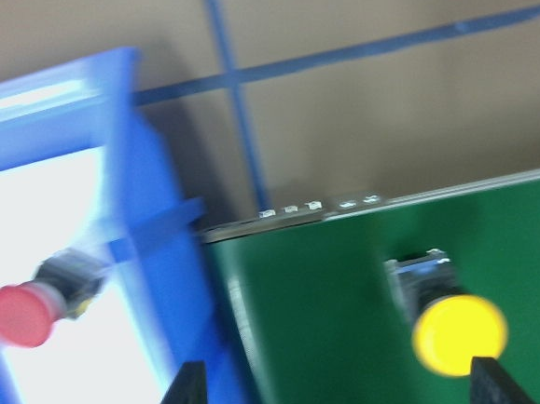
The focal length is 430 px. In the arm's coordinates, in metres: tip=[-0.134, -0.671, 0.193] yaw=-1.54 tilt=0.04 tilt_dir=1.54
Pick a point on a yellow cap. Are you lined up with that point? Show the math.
Yellow cap: at (459, 329)
Where the gripper would land: (328, 281)
Error right in the image ~ 0.067 m
Error up in the image ~ -0.011 m
Image right, in the arm's axes = (cos(yaw), sin(yaw)) = (cos(-1.54), sin(-1.54)) = (0.031, -1.000)
Image up, in the arm's axes = (-sin(yaw), cos(yaw)) = (1.000, 0.031)
Move = error right * image right + error up * image up = 0.067 * (0.031, -1.000) + (-0.011) * (1.000, 0.031) = (-0.009, -0.067) m
Target = tip + move = (-0.134, -0.671) + (-0.009, -0.067) = (-0.143, -0.738) m
Length of the move = sqrt((-0.009)**2 + (-0.067)**2) = 0.068 m
Lined up (within 0.02 m)? 0.068 >= 0.02, so no
